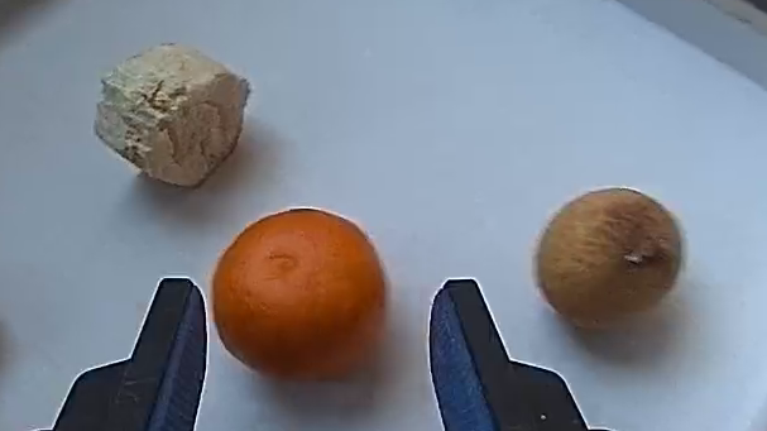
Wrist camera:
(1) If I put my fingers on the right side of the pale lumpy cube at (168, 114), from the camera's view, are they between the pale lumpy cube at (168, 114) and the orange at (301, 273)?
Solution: Yes.
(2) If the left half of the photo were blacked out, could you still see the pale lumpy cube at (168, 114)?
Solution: No.
